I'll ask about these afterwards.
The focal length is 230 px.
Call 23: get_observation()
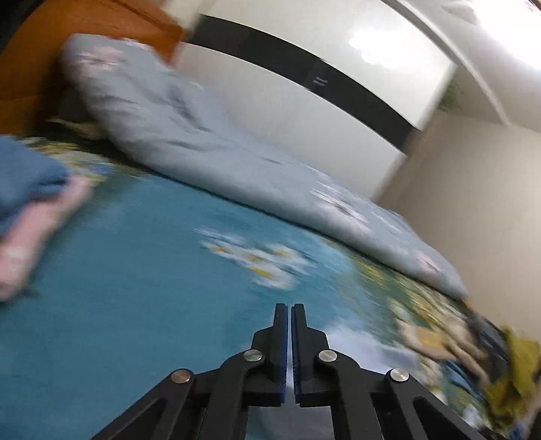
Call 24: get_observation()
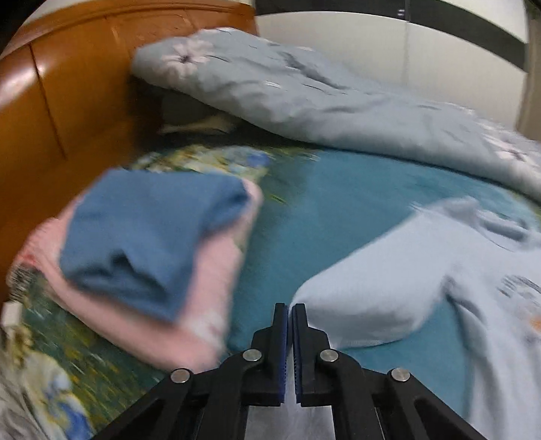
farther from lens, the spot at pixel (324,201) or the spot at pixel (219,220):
The spot at pixel (324,201)
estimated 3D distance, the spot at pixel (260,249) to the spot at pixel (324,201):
129 mm
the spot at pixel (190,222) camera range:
172 mm
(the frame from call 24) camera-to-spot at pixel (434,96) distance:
1148 mm
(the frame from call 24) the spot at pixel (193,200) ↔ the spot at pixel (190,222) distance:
26 mm
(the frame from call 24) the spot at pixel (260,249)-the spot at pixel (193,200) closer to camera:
The spot at pixel (193,200)
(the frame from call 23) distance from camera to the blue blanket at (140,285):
254 mm
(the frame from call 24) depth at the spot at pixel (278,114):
462 mm
